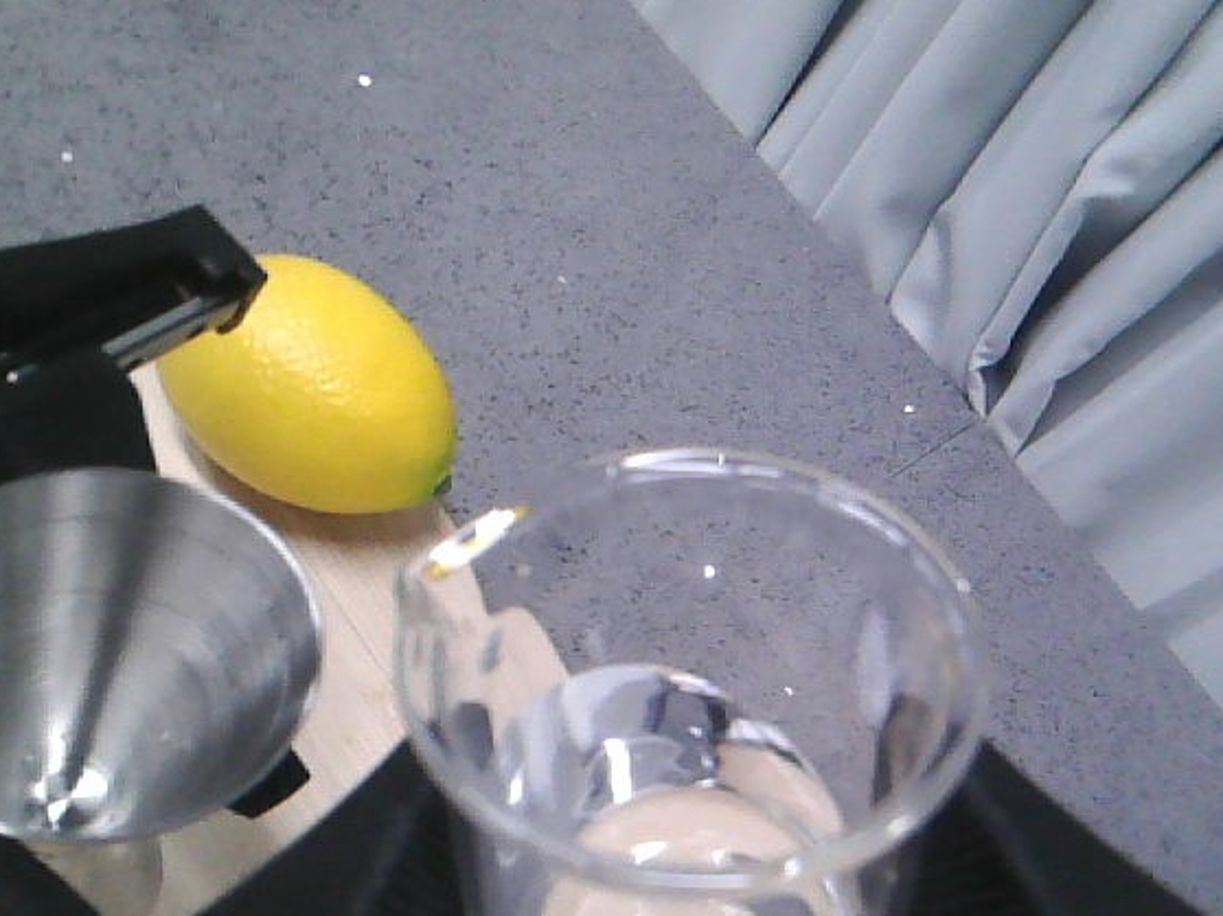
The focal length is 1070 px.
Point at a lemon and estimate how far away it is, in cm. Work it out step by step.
Pixel: (318, 402)
Edges: (243, 481), (402, 318)
Apparent span = sqrt((402 - 243)^2 + (481 - 318)^2) = 228 px
Real span: about 6.1 cm
Depth = focal length * real span / apparent span = 1070 * 6.1 / 228 = 28.6 cm
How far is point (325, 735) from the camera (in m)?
0.291
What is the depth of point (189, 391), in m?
0.284
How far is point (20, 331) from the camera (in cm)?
17.0
